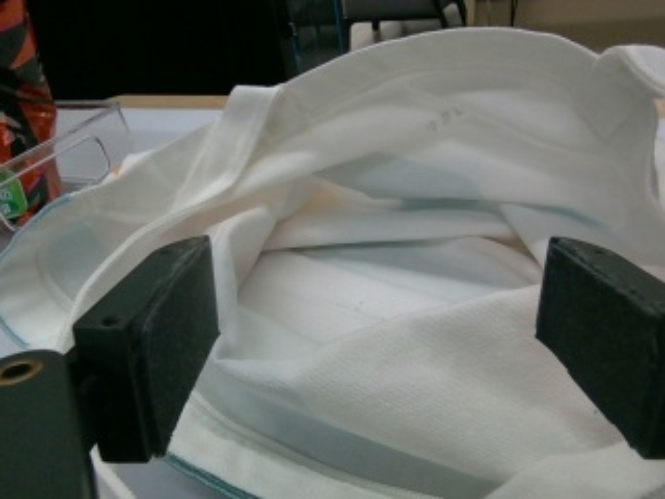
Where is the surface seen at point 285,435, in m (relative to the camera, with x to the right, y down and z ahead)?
(-0.016, 0.066, 0.160)

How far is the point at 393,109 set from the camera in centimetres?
24.7

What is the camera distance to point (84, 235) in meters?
0.225

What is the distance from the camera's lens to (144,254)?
0.208 m

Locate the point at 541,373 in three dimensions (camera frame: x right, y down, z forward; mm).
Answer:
(69, 41, 146)

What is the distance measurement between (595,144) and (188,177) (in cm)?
19.9

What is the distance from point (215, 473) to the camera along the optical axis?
0.487 ft

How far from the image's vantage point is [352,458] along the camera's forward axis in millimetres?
151

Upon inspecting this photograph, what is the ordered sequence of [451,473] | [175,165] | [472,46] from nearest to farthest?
[451,473], [472,46], [175,165]

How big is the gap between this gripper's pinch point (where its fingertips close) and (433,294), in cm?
12.9

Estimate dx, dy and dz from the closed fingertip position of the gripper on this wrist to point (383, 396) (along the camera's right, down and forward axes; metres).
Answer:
(0.002, 0.039, 0.029)

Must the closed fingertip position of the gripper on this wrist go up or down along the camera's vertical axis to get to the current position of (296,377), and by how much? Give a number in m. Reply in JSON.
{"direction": "down", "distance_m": 0.034}

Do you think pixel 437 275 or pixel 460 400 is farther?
pixel 437 275

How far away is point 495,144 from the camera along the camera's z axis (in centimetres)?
24.1

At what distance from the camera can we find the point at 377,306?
23.3 cm

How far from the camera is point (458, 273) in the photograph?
242mm

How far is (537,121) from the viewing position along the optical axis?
0.217m

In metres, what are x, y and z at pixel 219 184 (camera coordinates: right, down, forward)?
(-0.060, -0.035, 0.242)

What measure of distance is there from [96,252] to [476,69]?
0.685ft

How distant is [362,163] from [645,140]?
5.74 inches

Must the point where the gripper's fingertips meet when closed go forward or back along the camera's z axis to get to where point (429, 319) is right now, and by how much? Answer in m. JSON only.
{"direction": "forward", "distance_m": 0.039}

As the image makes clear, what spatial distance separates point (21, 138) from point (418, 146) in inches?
11.18

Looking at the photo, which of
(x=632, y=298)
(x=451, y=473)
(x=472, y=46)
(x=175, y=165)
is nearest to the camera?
(x=632, y=298)

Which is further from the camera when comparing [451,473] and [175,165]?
[175,165]

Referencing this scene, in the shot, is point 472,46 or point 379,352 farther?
point 472,46

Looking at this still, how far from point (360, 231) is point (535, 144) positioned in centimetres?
10.9

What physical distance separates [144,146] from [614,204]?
0.458 m
